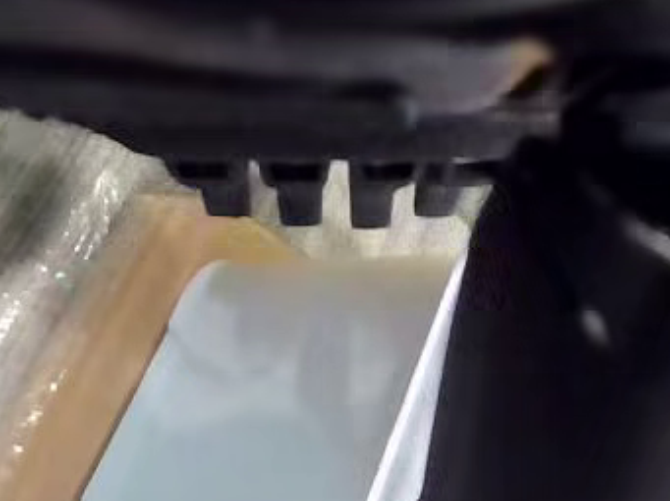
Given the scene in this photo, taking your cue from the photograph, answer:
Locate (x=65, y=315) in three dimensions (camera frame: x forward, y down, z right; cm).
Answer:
(67.1, 7.4, -30.3)

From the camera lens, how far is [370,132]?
65 mm

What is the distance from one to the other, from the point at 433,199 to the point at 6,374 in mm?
661

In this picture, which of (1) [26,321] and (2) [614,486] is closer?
(2) [614,486]

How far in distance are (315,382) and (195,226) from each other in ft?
0.88

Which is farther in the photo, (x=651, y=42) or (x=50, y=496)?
(x=50, y=496)

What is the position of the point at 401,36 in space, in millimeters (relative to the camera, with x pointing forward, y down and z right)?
(49, -18, 6)

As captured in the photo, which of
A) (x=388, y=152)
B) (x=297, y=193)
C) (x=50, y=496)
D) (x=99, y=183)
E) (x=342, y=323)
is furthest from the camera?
(x=99, y=183)

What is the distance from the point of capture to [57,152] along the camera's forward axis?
0.64 metres

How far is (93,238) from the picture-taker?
68.1 centimetres

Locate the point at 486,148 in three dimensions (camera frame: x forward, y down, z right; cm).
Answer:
(6.9, -1.2, 1.8)

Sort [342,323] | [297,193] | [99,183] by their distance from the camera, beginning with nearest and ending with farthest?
[297,193], [342,323], [99,183]

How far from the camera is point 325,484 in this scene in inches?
11.81

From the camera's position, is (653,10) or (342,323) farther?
(342,323)

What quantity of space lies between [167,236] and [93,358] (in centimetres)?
14.1

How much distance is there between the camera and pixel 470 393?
0.06m

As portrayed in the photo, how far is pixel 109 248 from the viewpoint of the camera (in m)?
0.67

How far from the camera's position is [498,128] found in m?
0.06

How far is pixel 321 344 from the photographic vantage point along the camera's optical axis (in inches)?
14.00

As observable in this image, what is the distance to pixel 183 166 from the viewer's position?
0.10m

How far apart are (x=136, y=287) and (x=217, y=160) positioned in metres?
0.54

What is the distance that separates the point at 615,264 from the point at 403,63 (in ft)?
0.08

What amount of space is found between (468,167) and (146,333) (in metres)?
0.49
